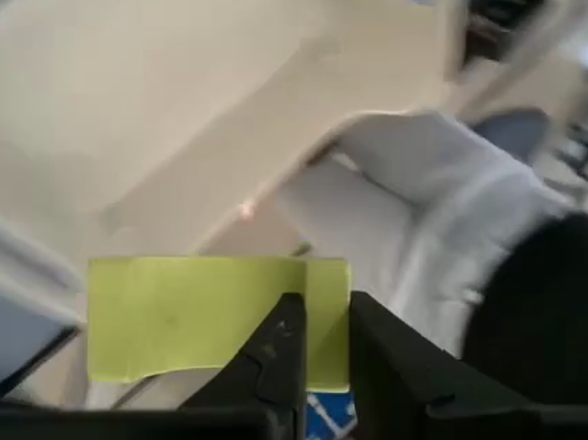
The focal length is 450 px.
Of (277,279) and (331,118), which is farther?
(331,118)

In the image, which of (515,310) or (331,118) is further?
(515,310)

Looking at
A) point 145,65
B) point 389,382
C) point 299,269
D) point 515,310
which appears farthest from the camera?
point 515,310

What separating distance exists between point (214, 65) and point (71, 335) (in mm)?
191

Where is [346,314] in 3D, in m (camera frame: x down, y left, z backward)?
(0.020, -0.011, -0.093)

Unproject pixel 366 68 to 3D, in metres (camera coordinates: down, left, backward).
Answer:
(-0.077, -0.037, -0.233)

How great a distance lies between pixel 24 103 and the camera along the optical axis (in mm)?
176

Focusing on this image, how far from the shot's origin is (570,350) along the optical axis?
37.2 centimetres

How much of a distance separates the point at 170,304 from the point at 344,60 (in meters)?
0.181

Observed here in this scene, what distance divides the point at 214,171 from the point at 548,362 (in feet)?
1.059

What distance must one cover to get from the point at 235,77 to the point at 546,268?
33.1 cm

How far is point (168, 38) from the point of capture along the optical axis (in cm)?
20.0

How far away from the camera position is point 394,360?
0.069 meters

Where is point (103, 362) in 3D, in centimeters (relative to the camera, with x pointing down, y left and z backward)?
(3.3, 4.4, -10.2)

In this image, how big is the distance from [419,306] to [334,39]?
0.242 m

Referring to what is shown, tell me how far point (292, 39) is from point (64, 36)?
0.382ft

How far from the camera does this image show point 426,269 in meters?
0.396

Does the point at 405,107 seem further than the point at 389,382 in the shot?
Yes

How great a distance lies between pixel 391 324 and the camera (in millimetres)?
84

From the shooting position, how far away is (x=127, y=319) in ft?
0.338

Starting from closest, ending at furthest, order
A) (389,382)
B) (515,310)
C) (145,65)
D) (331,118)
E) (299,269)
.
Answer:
(389,382), (299,269), (145,65), (331,118), (515,310)

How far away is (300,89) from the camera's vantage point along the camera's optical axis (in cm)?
24.2

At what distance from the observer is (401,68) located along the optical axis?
22.1 cm
